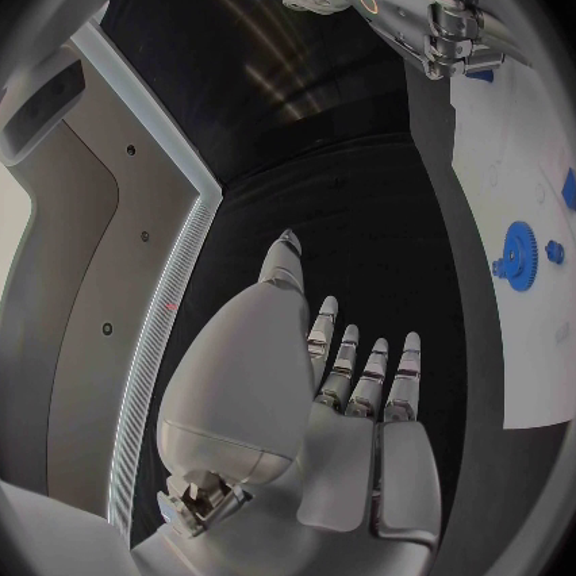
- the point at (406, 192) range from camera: 0.637 m
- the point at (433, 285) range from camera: 0.483 m
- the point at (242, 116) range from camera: 1.014 m
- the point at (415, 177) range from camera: 0.634 m
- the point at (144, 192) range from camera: 1.034 m
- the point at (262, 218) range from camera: 1.039 m
